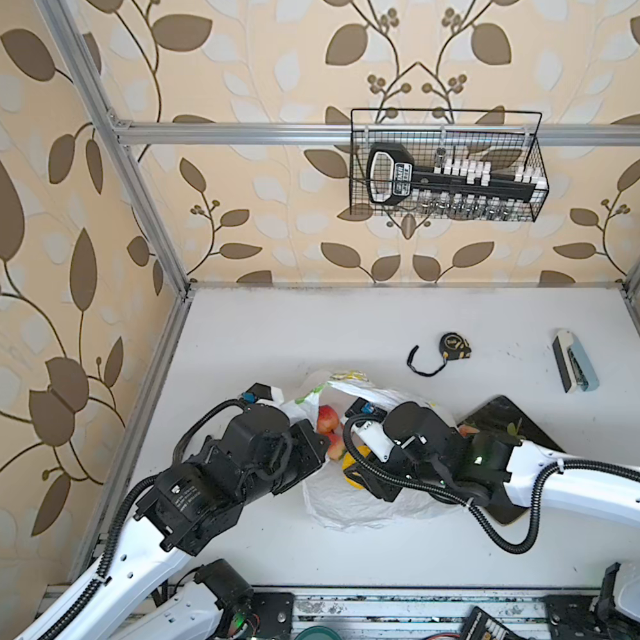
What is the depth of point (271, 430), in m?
0.522
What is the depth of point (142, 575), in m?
0.448
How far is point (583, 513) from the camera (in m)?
0.508
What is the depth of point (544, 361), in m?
1.083
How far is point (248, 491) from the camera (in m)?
0.542
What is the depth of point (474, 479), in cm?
55.1
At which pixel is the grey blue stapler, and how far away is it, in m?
(570, 359), 1.042 m
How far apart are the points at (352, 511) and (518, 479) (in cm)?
36.2
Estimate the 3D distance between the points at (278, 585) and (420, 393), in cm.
45.6
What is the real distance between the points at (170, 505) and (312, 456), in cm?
18.6
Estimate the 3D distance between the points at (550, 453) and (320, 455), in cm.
28.6
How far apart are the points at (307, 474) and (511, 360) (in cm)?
62.2
